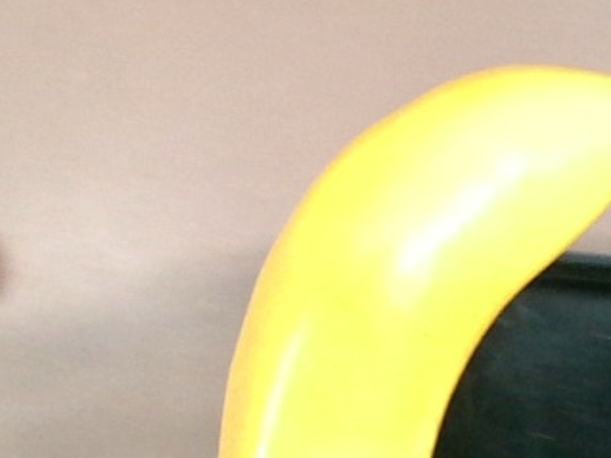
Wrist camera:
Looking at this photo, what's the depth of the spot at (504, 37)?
The spot at (504, 37) sits about 365 mm away.
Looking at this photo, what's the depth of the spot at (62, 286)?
The spot at (62, 286) sits about 412 mm away.
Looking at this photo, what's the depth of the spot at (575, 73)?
The spot at (575, 73) sits about 128 mm away.
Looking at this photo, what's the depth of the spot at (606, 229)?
The spot at (606, 229) sits about 354 mm away.
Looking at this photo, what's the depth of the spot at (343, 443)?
The spot at (343, 443) sits about 116 mm away.
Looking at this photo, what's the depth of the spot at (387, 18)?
The spot at (387, 18) sits about 377 mm away.
